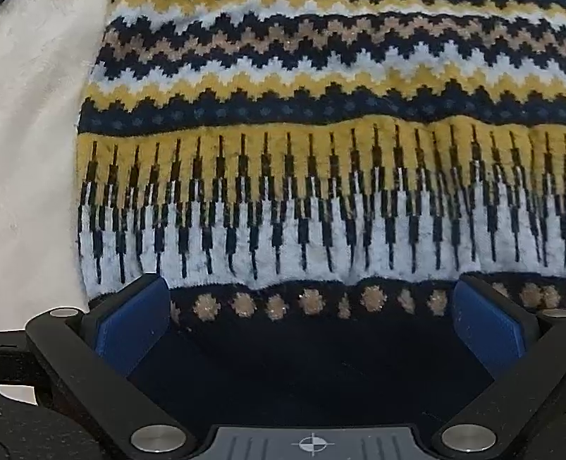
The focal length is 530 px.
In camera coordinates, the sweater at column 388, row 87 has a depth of 10.4 inches.
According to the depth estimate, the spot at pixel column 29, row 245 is 8.8 inches from the camera.
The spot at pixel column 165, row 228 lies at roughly 9.1 inches from the camera.
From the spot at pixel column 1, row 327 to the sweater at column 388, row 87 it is 8.9 inches.
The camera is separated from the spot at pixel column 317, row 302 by 8.5 inches.
